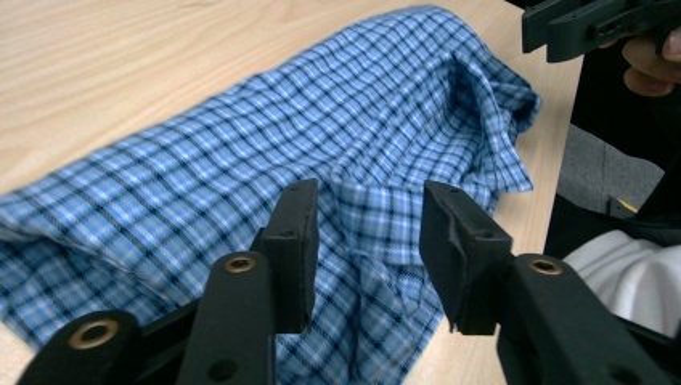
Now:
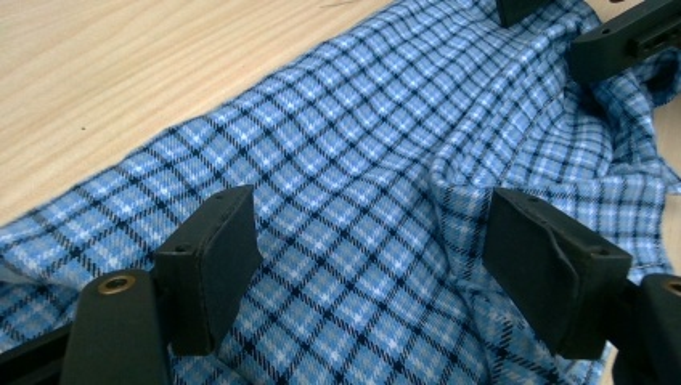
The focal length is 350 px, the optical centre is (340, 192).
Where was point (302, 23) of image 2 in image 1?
[157, 17]
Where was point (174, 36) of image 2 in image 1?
[34, 17]
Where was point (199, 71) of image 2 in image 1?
[52, 45]
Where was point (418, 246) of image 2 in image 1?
[183, 158]
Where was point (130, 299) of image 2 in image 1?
on the gripper
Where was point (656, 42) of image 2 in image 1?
moved
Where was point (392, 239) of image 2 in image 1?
[161, 152]
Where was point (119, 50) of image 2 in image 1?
out of view
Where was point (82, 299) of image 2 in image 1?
on the gripper
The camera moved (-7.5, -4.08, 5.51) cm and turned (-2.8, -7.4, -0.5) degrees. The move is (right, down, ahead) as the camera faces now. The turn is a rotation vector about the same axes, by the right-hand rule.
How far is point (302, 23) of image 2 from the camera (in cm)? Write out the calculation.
In image 1: (157, 17)
Lens distortion: small
With the camera's turn undone = (157, 17) rotated by (2.8, 7.4, 0.5) degrees = (209, 4)
Disparity in x = 209 − 302 = -93 px
Pixels from centre = 209 − 340 = -131 px
Depth = (focal length × move right − pixels from centre × move ahead) / disparity = (350 × (-7.5) − (-131) × 5.51) / (-93) = (-2625 − (-721.81)) / (-93) = -1903.19 / (-93) = 20.5 cm
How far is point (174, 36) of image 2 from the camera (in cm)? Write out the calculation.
In image 1: (34, 17)
Lens distortion: small
With the camera's turn undone = (34, 17) rotated by (2.8, 7.4, 0.5) degrees = (101, 11)
Disparity in x = 101 − 174 = -73 px
Pixels from centre = 101 − 340 = -239 px
Depth = (focal length × move right − pixels from centre × move ahead) / disparity = (350 × (-7.5) − (-239) × 5.51) / (-73) = (-2625 − (-1316.89)) / (-73) = -1308.11 / (-73) = 17.9 cm
